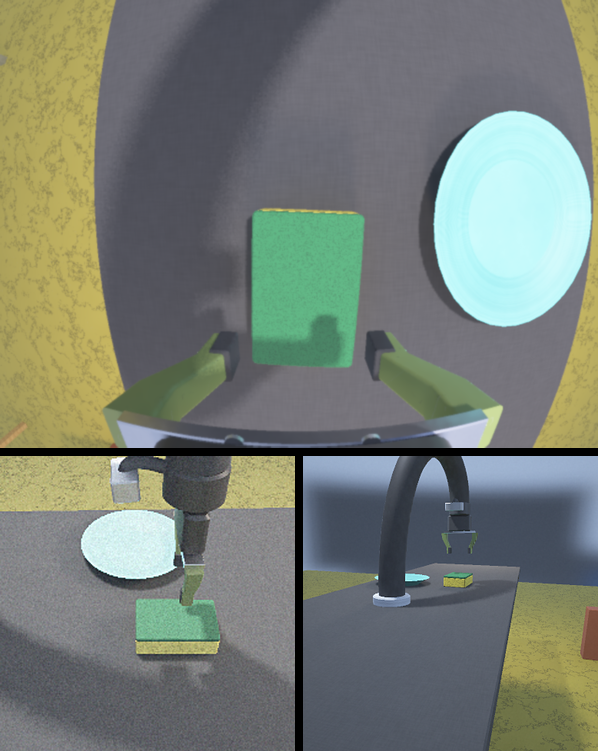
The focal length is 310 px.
depth at the spot at [29, 54] (cm) = 85.6
the spot at [253, 233] distance from viewpoint (cm) = 20.4
the plate at [511, 218] distance from lens (cm) = 22.7
